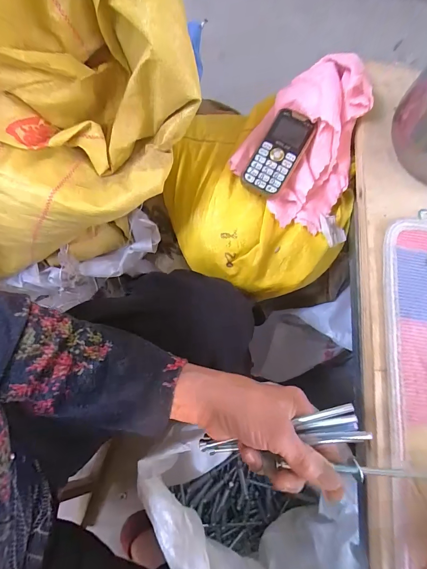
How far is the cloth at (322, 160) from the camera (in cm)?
41.5
